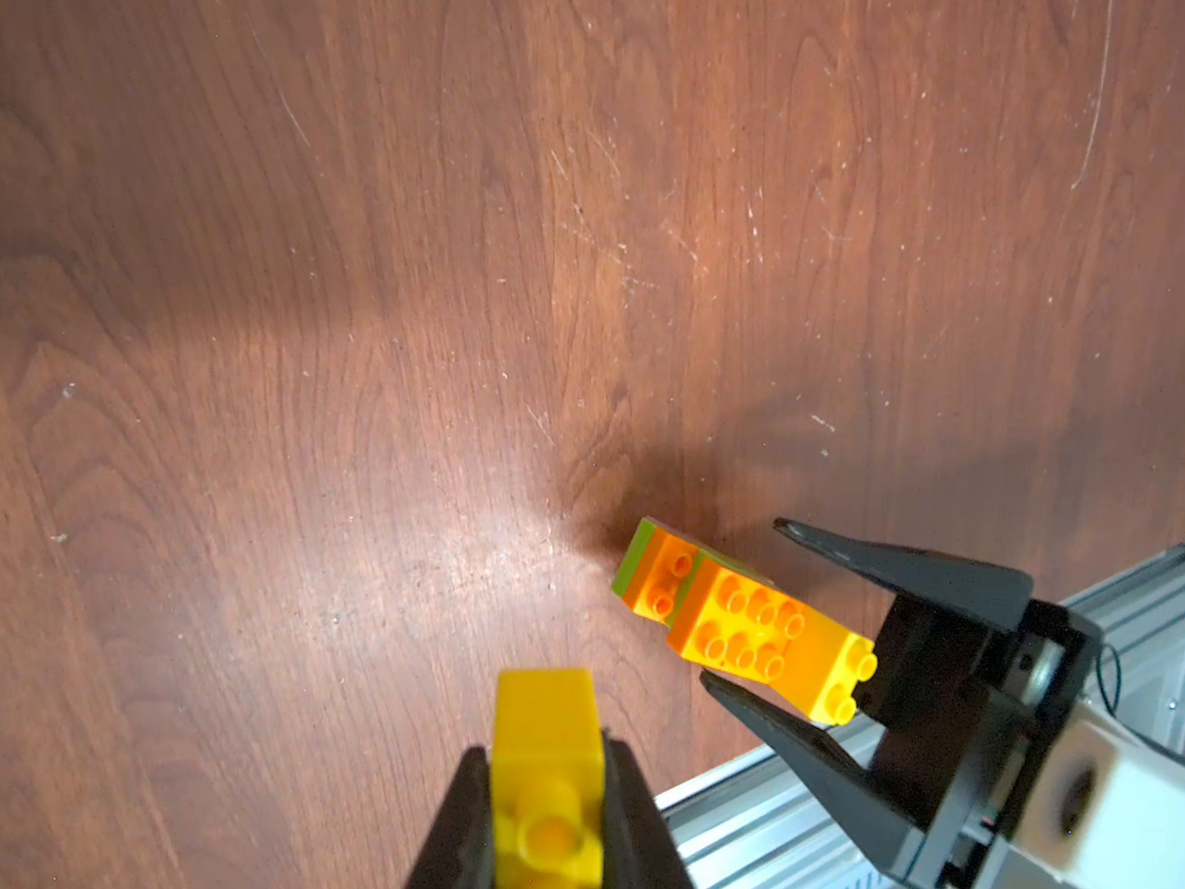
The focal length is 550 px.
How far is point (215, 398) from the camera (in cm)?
17.8
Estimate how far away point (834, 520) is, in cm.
30.0
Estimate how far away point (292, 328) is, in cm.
18.2
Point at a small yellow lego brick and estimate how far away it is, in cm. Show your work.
Pixel: (547, 752)
Endpoints: (491, 797), (602, 797)
Apparent size = 602 - 491 = 111 px
Physical size ~ 1.4 cm
Distance = focal length * physical size / apparent size = 550 * 1.4 / 111 = 6.9 cm
